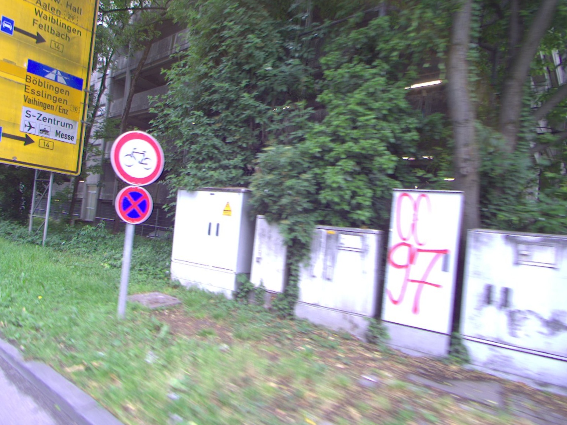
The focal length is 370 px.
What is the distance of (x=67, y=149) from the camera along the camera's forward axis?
1023 cm

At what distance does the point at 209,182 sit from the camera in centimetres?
660

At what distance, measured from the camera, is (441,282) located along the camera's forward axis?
4.60 meters

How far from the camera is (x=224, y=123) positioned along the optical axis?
23.0 ft

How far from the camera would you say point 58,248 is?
31.6 ft

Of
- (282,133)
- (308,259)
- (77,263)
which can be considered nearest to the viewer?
(308,259)

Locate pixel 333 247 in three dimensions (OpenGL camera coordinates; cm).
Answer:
(69, -47, -524)

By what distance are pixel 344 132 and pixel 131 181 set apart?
288 centimetres

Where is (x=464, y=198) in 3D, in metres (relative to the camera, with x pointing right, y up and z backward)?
(2.34, 0.18, -4.96)

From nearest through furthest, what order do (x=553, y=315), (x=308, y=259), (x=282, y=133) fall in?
(x=553, y=315)
(x=308, y=259)
(x=282, y=133)

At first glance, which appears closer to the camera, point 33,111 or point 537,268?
point 537,268

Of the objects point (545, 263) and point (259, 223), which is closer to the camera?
point (545, 263)

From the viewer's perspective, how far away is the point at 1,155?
29.5 ft

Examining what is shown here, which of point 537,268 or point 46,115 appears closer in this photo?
point 537,268

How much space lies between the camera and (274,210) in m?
5.56

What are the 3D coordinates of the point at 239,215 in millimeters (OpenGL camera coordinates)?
(-721, -44, -6118)

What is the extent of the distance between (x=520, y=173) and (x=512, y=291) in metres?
1.73

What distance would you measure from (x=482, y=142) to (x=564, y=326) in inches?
95.8

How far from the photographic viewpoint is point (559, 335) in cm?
400

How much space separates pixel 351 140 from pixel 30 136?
863 centimetres

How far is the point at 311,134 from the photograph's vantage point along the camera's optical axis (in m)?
6.80

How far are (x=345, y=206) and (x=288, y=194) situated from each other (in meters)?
0.88

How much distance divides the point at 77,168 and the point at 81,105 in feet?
5.80
